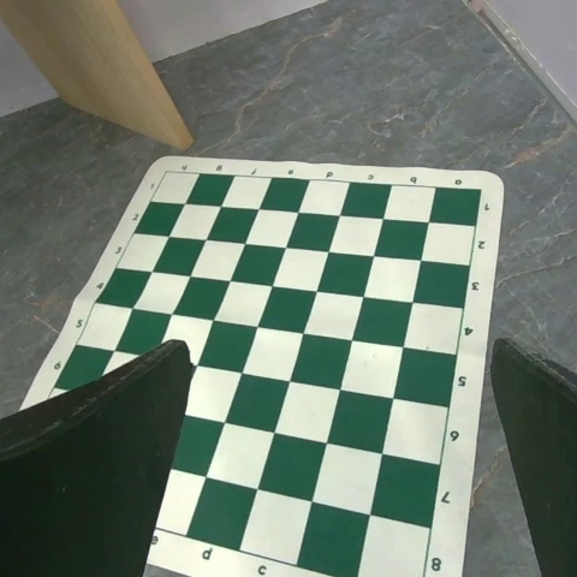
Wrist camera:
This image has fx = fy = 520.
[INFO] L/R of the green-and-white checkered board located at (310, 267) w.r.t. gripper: left
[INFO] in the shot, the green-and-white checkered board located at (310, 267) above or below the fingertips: above
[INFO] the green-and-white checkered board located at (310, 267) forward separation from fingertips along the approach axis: 19.3 cm
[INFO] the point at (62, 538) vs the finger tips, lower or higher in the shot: lower
